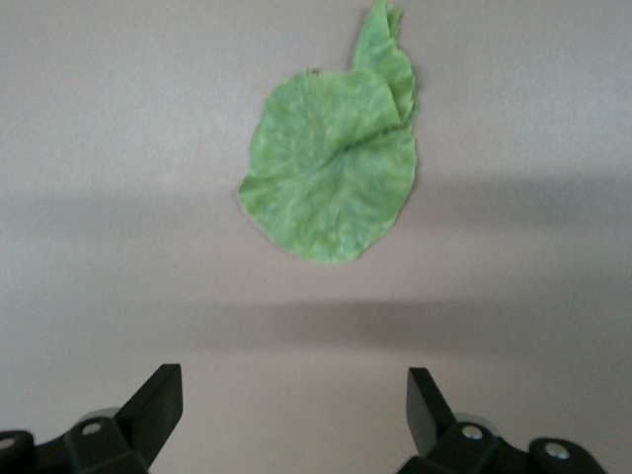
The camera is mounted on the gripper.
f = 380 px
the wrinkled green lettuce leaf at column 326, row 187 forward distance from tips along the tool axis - 8.1 centimetres
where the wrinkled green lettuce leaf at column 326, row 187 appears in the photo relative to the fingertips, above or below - Above
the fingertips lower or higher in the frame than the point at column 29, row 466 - Higher
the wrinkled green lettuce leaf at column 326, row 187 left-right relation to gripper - Right
